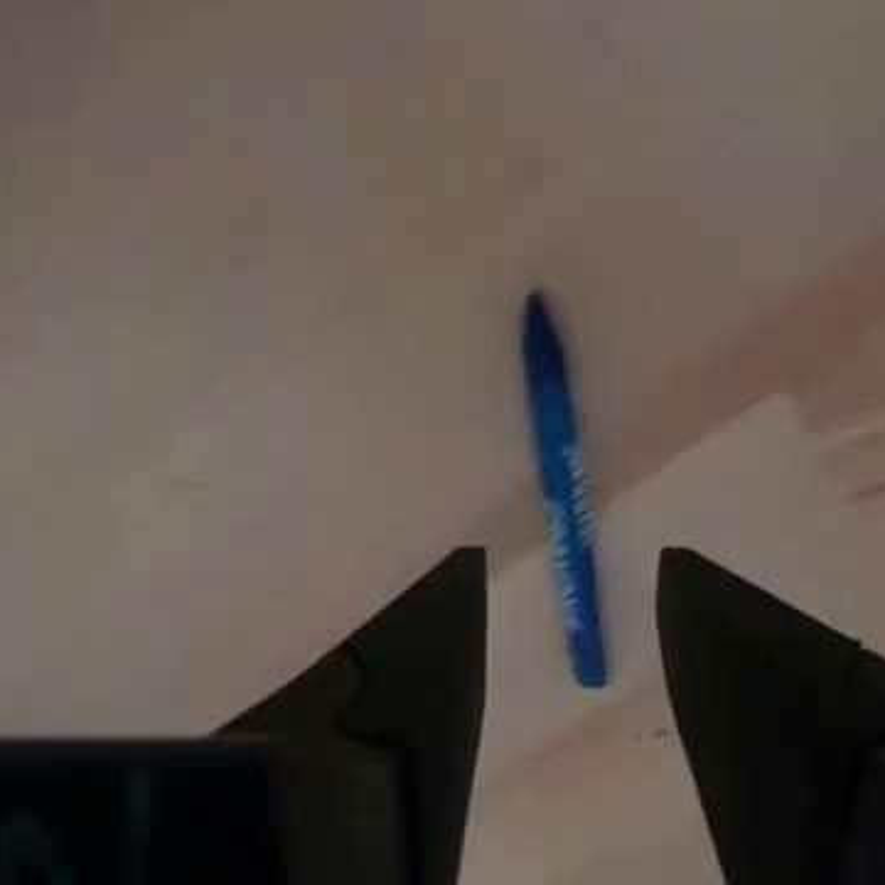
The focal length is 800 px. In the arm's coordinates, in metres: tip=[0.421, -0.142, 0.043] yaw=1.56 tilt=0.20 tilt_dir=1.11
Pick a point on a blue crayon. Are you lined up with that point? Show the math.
Blue crayon: pixel (559, 487)
Where the gripper would land: (522, 453)
Error right in the image ≈ 0.007 m
Error up in the image ≈ -0.007 m
Image right, in the arm's axes = (cos(yaw), sin(yaw)) = (cos(1.56), sin(1.56)) = (0.011, 1.000)
Image up, in the arm's axes = (-sin(yaw), cos(yaw)) = (-1.000, 0.011)
Move = error right × image right + error up × image up = 0.007 × (0.011, 1.000) + (-0.007) × (-1.000, 0.011) = (0.007, 0.007) m
Target = tip + move = (0.421, -0.142) + (0.007, 0.007) = (0.428, -0.135) m
Length of the move = √(0.007² + 0.007²) = 0.010 m
Lined up (within 0.02 m)? 0.010 < 0.02, so yes
